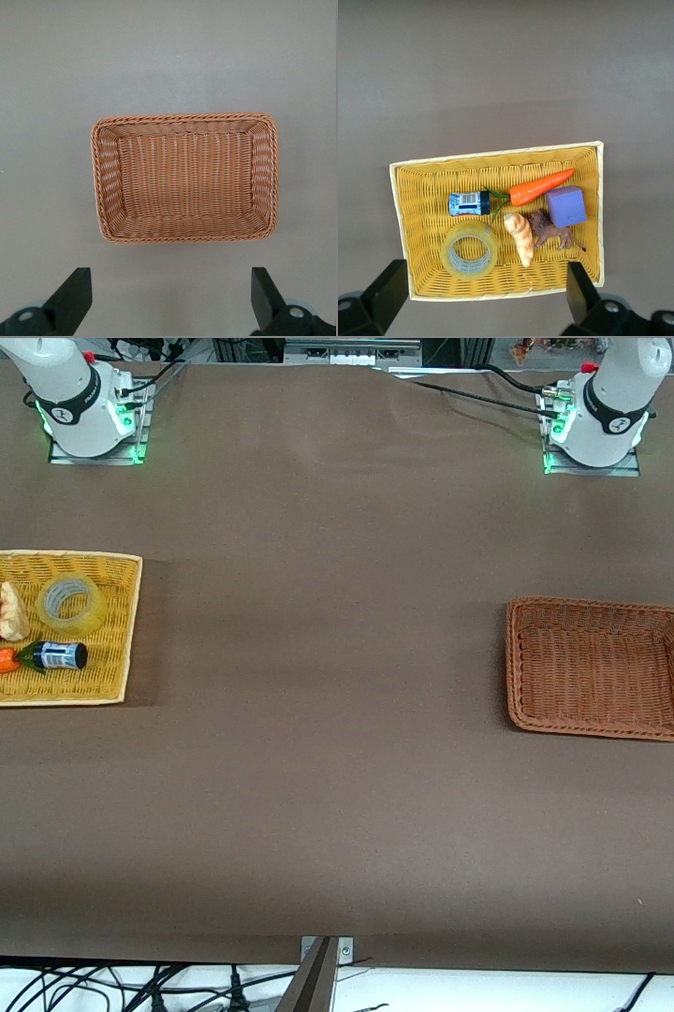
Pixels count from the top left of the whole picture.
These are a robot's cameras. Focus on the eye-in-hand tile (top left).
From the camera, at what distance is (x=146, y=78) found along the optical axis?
547mm

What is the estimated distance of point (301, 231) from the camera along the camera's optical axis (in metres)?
0.568

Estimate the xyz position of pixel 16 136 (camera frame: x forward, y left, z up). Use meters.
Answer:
(0.584, 0.312, 0.066)

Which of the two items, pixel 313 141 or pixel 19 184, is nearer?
pixel 313 141

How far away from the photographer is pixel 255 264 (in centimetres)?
58.3

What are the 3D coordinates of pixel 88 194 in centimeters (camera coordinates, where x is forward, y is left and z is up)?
(59.0, 16.9, -5.6)

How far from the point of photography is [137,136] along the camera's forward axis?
0.559 meters

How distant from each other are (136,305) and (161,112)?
17.08 inches

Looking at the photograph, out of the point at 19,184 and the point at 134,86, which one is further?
the point at 19,184

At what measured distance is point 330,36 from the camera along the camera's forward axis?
507 mm

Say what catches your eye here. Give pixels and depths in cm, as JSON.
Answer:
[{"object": "brown basket", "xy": [183, 118], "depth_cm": 49.1}]

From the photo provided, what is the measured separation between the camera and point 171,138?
1.820ft

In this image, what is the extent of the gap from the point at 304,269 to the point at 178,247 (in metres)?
0.285

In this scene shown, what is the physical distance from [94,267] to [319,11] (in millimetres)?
702

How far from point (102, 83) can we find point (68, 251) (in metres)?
0.366

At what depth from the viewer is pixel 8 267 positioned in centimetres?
62.8

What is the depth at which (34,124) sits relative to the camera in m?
0.578

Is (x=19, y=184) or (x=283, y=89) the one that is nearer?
(x=283, y=89)
